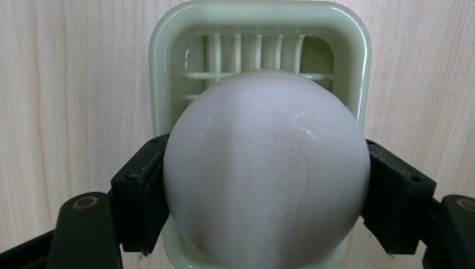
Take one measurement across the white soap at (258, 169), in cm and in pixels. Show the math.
True size: about 6.1 cm
Edges: (164, 169), (369, 169)
Size in the image = 369 - 164 = 205 px
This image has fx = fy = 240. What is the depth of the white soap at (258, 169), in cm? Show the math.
Distance = focal length * true size / size in the image = 240 * 6.1 / 205 = 7.1 cm
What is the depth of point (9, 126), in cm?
12.7
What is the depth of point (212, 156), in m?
0.07
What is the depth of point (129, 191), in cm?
6.5
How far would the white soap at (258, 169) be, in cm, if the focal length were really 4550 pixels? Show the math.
Distance = focal length * true size / size in the image = 4550 * 6.1 / 205 = 135.4 cm
